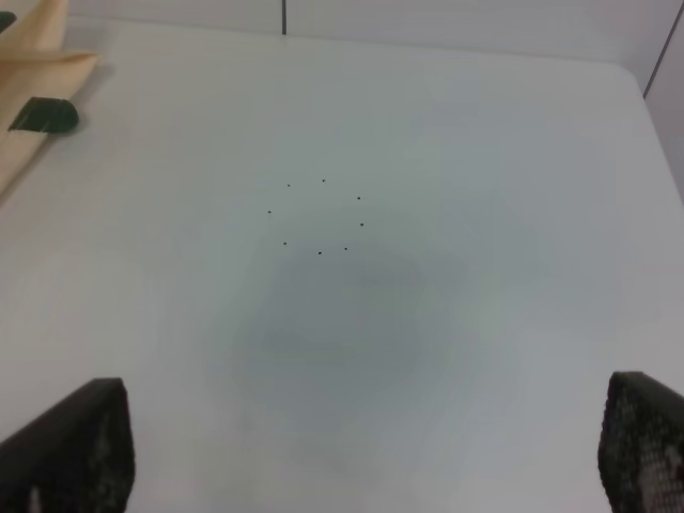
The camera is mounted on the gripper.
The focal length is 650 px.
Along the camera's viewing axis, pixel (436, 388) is 0.41m out.
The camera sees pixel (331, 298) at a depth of 0.46m.
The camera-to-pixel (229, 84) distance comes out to 0.64m.
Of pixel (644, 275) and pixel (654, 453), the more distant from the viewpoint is pixel (644, 275).
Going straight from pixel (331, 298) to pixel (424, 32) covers 0.36m.
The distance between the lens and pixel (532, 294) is 0.47m.
